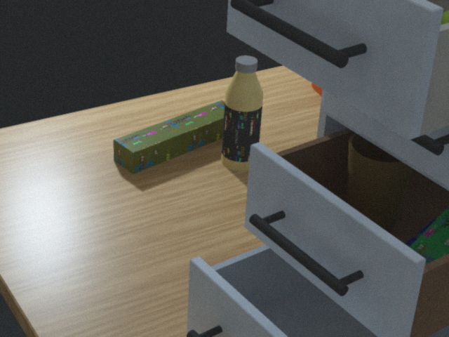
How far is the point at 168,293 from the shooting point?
1.093 metres

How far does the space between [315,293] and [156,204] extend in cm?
27.6

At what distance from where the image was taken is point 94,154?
4.446 ft

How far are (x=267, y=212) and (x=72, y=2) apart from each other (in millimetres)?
3228

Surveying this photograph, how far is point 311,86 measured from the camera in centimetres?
158.1

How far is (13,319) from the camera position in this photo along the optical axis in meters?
2.257

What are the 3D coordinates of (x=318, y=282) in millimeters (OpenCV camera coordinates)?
(93, 113, 909)

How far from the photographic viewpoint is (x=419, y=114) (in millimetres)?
685

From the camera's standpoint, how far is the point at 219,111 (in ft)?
4.632

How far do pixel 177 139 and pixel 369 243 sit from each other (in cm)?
56.5

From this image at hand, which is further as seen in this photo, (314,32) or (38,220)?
(38,220)

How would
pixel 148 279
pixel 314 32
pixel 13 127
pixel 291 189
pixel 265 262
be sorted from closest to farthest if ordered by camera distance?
pixel 314 32, pixel 291 189, pixel 265 262, pixel 148 279, pixel 13 127

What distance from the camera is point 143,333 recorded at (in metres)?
1.032

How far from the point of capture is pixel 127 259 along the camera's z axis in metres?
1.146

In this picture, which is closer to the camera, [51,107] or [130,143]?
[130,143]

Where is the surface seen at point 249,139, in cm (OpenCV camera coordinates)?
(3.6, -4.2, 131.1)

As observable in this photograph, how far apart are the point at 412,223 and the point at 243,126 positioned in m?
0.358
